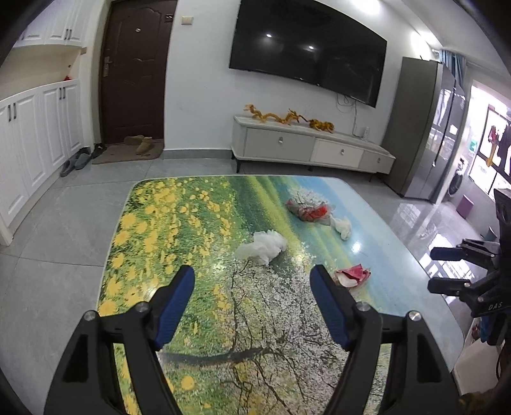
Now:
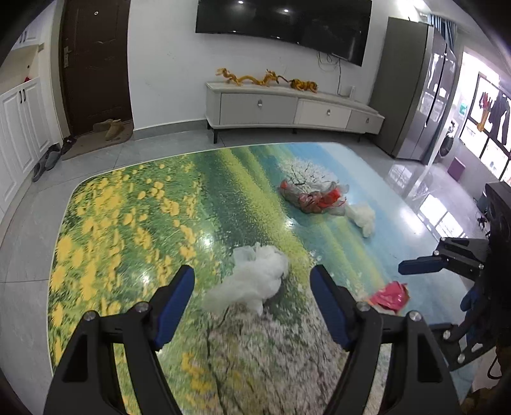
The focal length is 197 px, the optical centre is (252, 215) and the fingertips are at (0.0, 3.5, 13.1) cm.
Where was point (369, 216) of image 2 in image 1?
[346, 224]
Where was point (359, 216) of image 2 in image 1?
[339, 225]
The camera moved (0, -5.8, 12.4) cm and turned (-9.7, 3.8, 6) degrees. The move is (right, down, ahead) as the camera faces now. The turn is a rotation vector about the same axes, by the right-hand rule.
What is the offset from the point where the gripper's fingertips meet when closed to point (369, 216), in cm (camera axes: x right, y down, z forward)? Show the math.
Match in image 1: (346, 224)
Lens distortion: too large to triangulate
Estimated depth ~ 22.4 cm
Right of the camera ~ 15.2 cm
Down from the camera ~ 0.2 cm
From the fingertips = (right, down, depth) - fingertips = (15.2, 0.2, 22.4) - (0.0, 3.5, 13.1) = (15.2, -3.3, 9.3) cm
Between the fingers? no
